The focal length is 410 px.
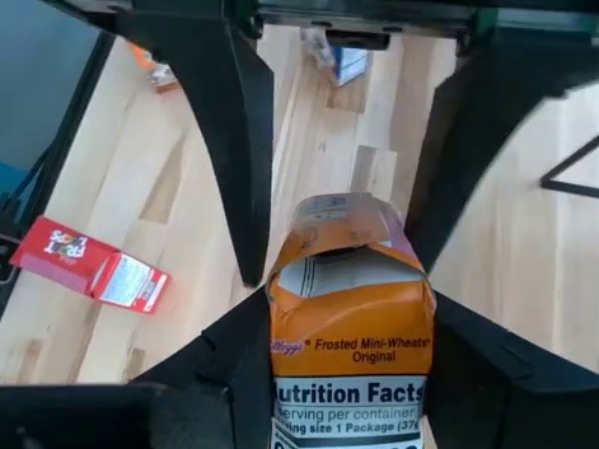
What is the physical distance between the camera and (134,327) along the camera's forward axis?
0.41 m

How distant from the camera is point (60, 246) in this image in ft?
0.99

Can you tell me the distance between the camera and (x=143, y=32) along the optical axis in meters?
0.10

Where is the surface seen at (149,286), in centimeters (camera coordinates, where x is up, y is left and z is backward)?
(-5.7, 13.6, -37.6)

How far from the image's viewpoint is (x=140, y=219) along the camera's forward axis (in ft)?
1.45

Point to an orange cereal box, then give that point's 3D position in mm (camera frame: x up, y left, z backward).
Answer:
(347, 314), at (-18, -9, -80)

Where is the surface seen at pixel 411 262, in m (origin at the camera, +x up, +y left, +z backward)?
(-0.008, -0.024, -0.088)

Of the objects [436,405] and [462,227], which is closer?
[436,405]

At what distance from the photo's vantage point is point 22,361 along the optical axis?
401 millimetres

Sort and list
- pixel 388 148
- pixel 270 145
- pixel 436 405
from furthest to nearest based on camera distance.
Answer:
pixel 388 148, pixel 270 145, pixel 436 405

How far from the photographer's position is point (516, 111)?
0.10 metres

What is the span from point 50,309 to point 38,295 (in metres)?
0.02

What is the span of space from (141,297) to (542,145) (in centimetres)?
45.1

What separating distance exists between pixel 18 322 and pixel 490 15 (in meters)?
0.48

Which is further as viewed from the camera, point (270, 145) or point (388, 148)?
point (388, 148)

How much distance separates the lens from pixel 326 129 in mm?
469

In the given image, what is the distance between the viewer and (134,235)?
0.44 meters

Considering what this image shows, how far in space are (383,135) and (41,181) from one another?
38.2 cm
